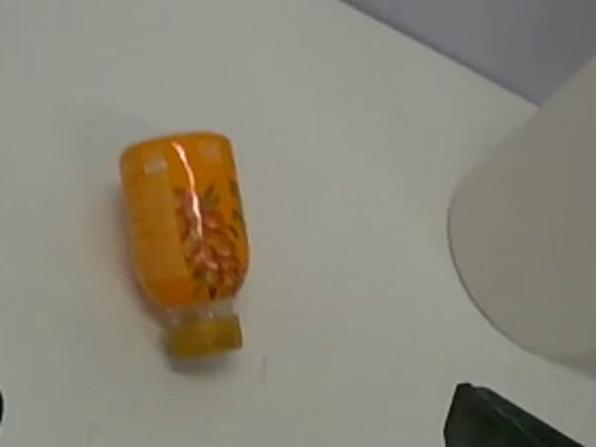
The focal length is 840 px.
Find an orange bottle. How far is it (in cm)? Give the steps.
Pixel: (183, 202)
Endpoints: (173, 135), (206, 355)
Span in the image = √((206 - 173)² + (355 - 135)²) = 222 px
Physical span ≈ 11.6 cm
Depth = focal length · physical span / span in the image = 840 · 11.6 / 222 = 43.9 cm
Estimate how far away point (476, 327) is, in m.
0.568
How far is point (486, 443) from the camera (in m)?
0.125
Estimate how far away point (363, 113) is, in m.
0.601
